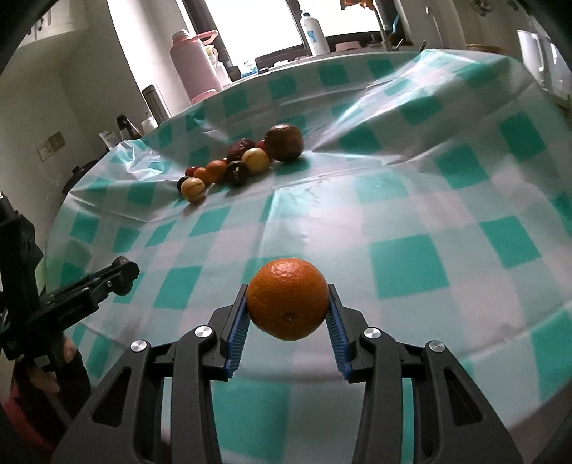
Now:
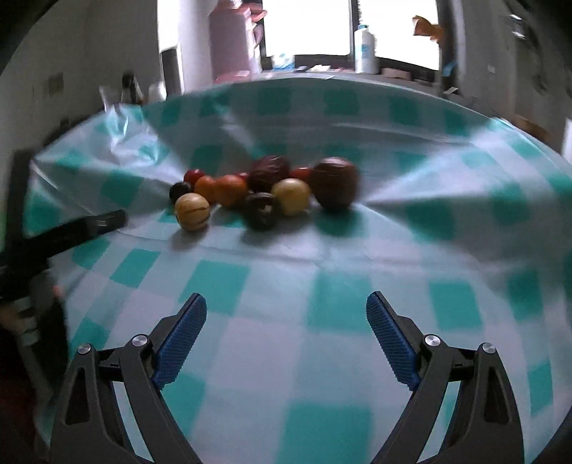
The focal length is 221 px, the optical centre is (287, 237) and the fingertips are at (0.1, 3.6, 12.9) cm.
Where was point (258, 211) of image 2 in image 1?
[232, 173]
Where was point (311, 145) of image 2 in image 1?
[268, 125]
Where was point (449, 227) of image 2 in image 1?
[374, 142]
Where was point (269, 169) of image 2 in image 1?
[238, 148]
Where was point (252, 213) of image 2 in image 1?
[230, 177]
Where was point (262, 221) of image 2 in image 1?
[236, 179]
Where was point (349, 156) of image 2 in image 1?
[296, 122]
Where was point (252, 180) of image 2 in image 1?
[229, 159]
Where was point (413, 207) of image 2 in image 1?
[343, 138]
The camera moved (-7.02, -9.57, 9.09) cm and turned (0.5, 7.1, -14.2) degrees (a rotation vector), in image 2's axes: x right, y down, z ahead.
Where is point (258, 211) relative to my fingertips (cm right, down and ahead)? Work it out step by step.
In image 1: (232, 173)
Lens distortion: too large to triangulate
Depth ≈ 23.3 cm
Right of the camera = (x - centre x) · depth / focal length = (258 - 287) · 23.3 / 221 = -3.1 cm
Down from the camera = (y - centre y) · depth / focal length = (211 - 237) · 23.3 / 221 = -2.7 cm
Offset = (right, down, depth) - fingertips = (-3.1, -2.7, 23.3) - (0.1, 3.6, 12.9) = (-3.2, -6.3, 10.4) cm
Between the fingers? no
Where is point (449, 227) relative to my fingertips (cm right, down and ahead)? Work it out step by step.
In image 1: (374, 142)
Lens distortion: too large to triangulate
Depth ≈ 21.0 cm
Right of the camera ≈ 19.1 cm
Down from the camera ≈ -1.2 cm
Offset = (right, down, depth) - fingertips = (19.1, -1.2, 21.0) - (0.1, 3.6, 12.9) = (19.0, -4.8, 8.1) cm
Between the fingers? no
